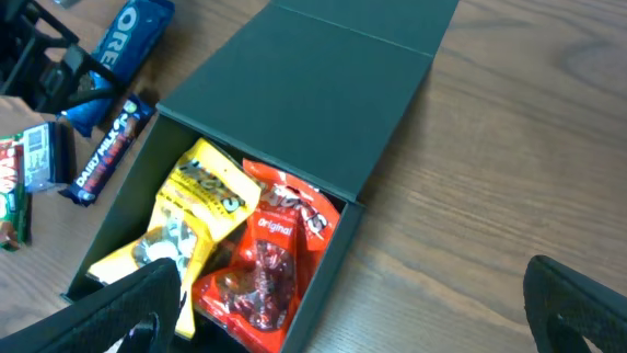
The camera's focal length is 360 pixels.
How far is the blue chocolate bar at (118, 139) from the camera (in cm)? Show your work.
True span ≈ 13.4 cm
Edge pixels: (74, 200), (145, 103)
Span in pixels = √((145 - 74)² + (200 - 103)²) = 120 px
Distance from the camera = focal length · true span / span in pixels = 360 · 13.4 / 120 = 40.2 cm
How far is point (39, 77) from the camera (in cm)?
31.2
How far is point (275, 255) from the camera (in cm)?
30.8
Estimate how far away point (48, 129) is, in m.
0.41
